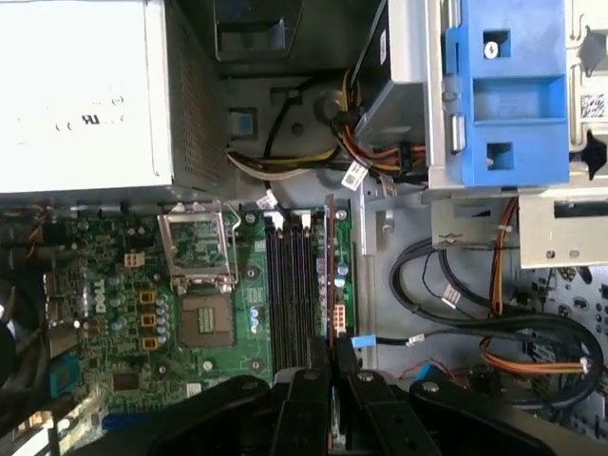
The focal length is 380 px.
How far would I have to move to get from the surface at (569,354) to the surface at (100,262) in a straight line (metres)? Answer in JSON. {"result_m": 0.353}
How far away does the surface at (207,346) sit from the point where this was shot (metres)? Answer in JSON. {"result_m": 0.300}
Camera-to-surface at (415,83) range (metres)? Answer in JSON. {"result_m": 0.155}
